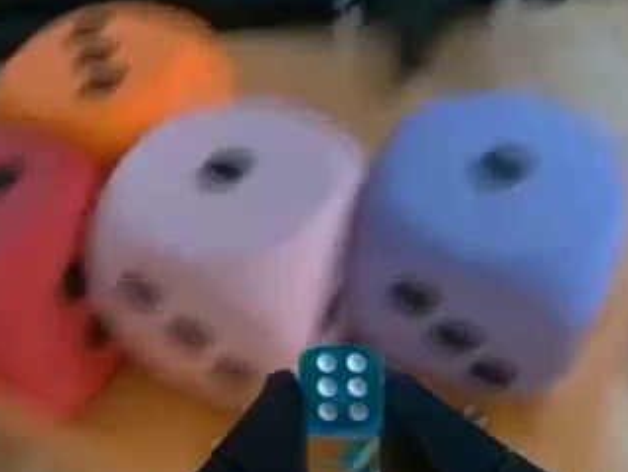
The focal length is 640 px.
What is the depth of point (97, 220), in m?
0.206
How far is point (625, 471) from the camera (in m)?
0.220
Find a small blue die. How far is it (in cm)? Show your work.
Location: (342, 368)
Opposite edges: (341, 346), (341, 435)
Span in the image = 435 − 346 = 89 px
Physical span ≈ 1.4 cm
Depth = focal length × physical span ÷ span in the image = 640 × 1.4 ÷ 89 = 10.1 cm
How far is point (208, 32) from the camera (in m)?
0.418
